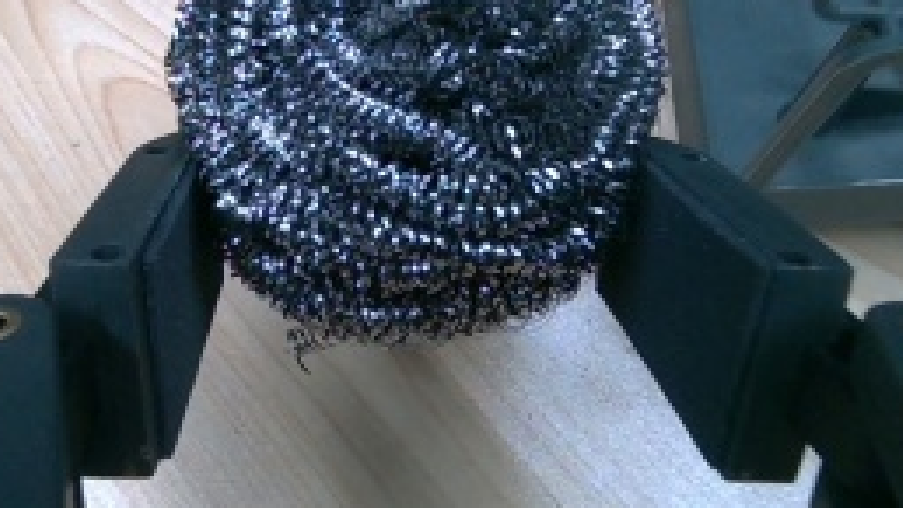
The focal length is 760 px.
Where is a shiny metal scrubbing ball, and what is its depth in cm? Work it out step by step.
Position in the image: (418, 64)
Edge pixels: (194, 153), (649, 2)
Size in pixels = √((649 − 194)² + (153 − 2)²) = 479 px
True size ≈ 5.7 cm
Distance from the camera = focal length × true size / size in pixels = 760 × 5.7 / 479 = 9.0 cm
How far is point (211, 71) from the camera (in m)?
0.09
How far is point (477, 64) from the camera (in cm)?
8.5
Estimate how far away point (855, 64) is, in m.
0.10
